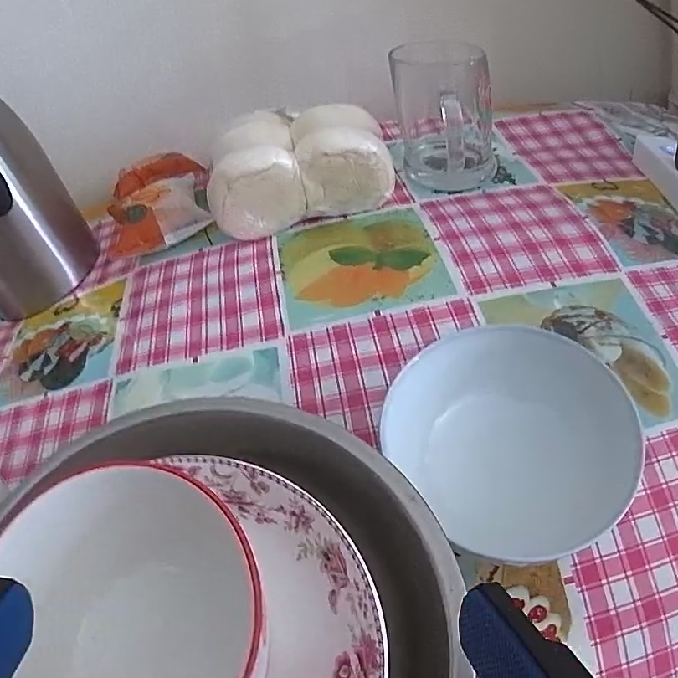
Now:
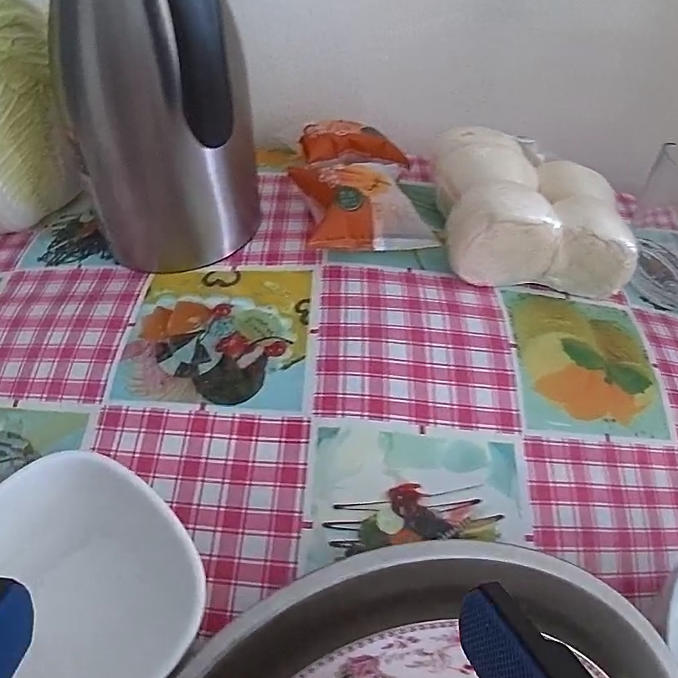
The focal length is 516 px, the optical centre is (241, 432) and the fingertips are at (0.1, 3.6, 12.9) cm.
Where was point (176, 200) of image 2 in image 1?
[25, 262]
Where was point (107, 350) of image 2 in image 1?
out of view
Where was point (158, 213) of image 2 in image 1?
[14, 274]
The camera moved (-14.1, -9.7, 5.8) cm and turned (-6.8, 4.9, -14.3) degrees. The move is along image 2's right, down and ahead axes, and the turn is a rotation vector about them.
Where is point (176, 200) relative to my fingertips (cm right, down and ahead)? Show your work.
In image 1: (25, 262)
Lens distortion: too large to triangulate
Depth: about 31.1 cm
Right of the camera: about -4.3 cm
Down from the camera: about -15.2 cm
From the fingertips = (right, down, depth) - fingertips = (-4.3, -15.2, 31.1) - (0.1, 3.6, 12.9) = (-4.4, -18.8, 18.2) cm
Would the fingertips close on that exact spot? no
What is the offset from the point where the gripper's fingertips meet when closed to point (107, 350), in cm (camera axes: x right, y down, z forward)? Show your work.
In image 1: out of view, so can't triangulate
Depth: about 32.0 cm
Right of the camera: about -8.6 cm
Down from the camera: about -5.3 cm
From the fingertips = (right, down, depth) - fingertips = (-8.6, -5.3, 32.0) - (0.1, 3.6, 12.9) = (-8.7, -8.9, 19.1) cm
Would the fingertips close on that exact spot? no
